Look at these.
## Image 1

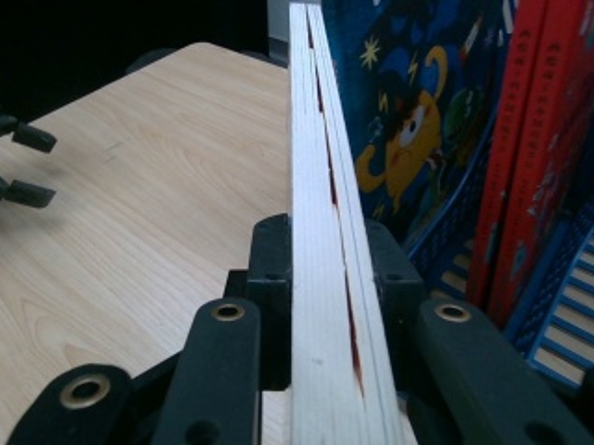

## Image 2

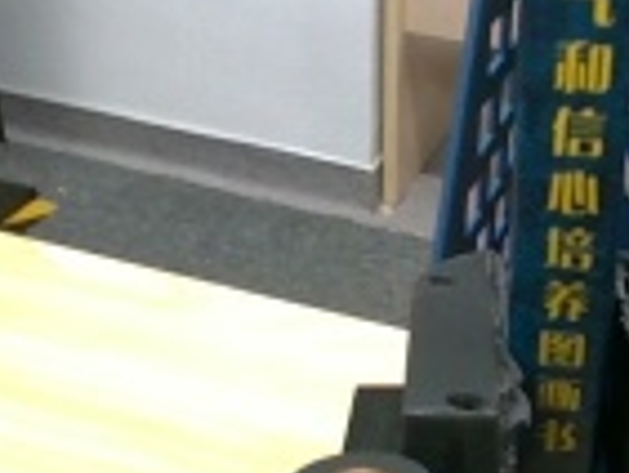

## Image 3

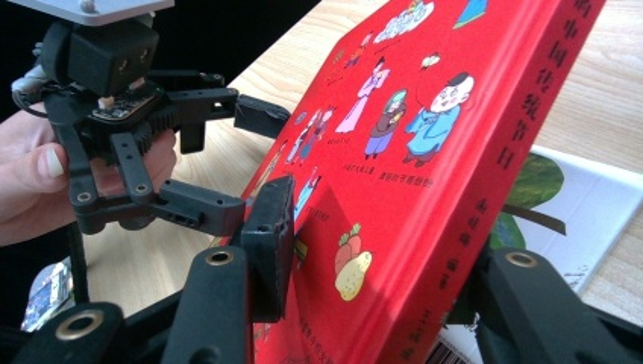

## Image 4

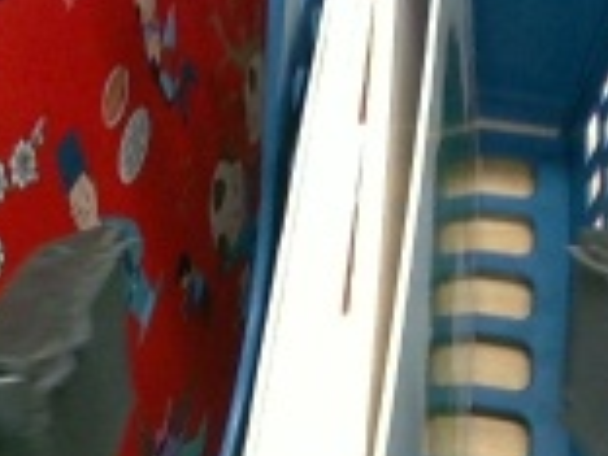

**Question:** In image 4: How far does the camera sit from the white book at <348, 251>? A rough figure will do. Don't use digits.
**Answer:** one hundred eighteen millimetres

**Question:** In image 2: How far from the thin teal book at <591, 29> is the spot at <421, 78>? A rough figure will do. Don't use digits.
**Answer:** one thousand six hundred four millimetres

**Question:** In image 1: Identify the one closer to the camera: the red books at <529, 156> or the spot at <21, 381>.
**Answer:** the red books at <529, 156>

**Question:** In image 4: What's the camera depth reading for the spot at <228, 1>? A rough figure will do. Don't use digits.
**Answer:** two hundred sixteen millimetres

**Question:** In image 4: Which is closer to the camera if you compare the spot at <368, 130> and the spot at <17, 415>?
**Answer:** the spot at <17, 415>

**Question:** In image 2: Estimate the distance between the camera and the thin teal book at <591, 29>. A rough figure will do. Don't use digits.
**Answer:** seventy-two millimetres

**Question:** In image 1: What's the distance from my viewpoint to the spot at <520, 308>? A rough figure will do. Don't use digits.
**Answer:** three hundred twenty-five millimetres

